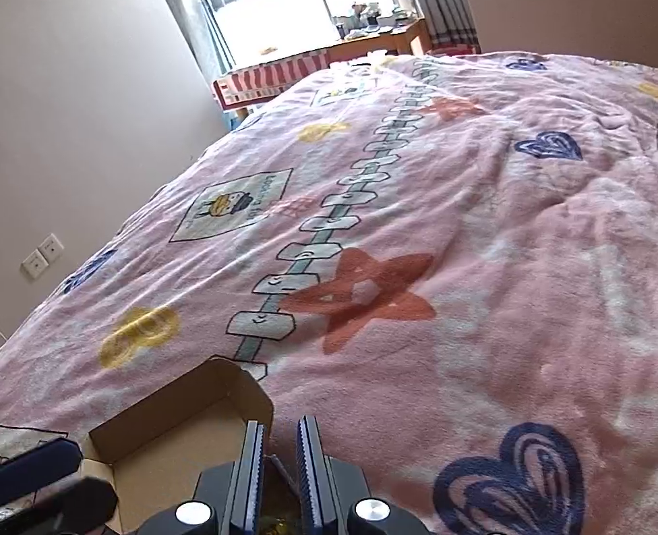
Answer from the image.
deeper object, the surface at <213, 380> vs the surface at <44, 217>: surface at <44, 217>
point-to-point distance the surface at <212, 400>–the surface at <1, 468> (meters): 0.25
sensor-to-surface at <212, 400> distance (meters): 0.37
